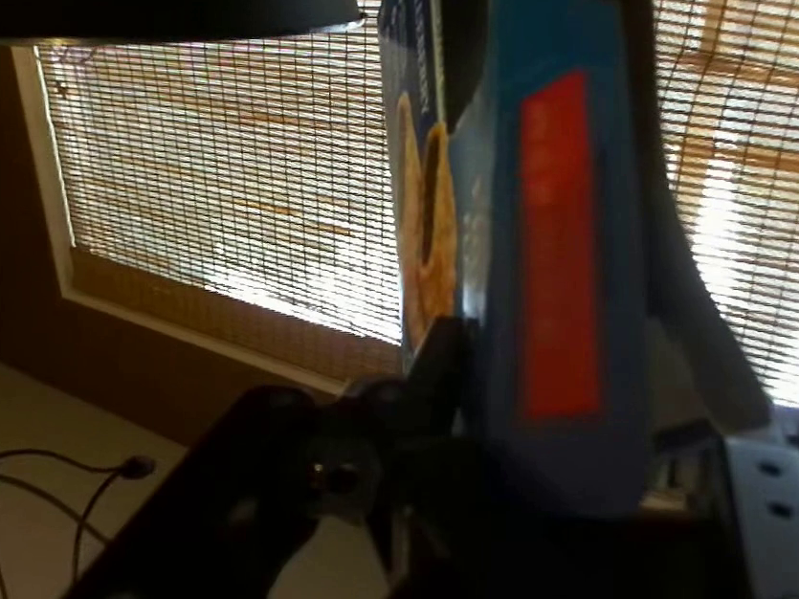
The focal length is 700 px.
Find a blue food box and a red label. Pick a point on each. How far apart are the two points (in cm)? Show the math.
Blue food box: at (560, 412), depth ≈ 10.2 cm
Red label: at (560, 345), depth ≈ 10.3 cm
Offset across the image ≈ 1.0 cm
Depth offset = 10.3 - 10.2 = 0.1 cm
Total distance = sqrt(offset across the image^2 + depth offset^2) = sqrt(1.0^2 + 0.1^2) = 1.0 cm
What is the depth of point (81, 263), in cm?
214.3
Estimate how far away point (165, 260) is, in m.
1.964
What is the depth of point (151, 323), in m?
2.046
